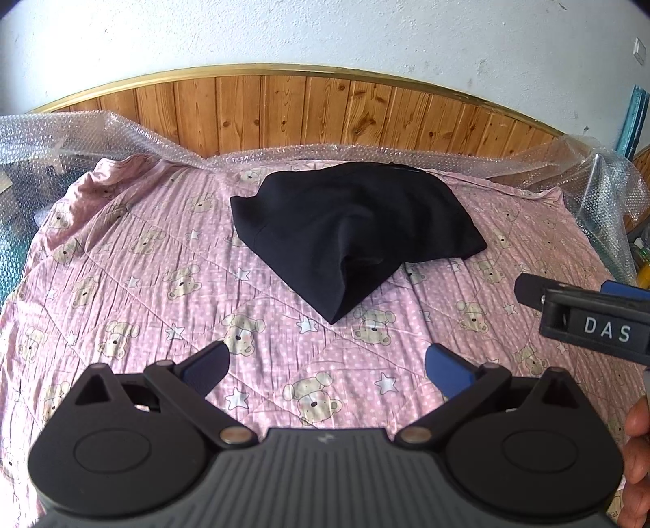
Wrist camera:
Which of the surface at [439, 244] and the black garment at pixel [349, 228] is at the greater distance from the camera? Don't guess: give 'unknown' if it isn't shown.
the surface at [439, 244]

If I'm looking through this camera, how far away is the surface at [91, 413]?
about 2.1 inches

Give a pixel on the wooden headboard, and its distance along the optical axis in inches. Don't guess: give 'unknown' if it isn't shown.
[325, 114], 22.9 inches

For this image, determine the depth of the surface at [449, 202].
about 19.7 inches

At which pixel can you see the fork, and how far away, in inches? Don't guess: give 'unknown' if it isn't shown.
unknown

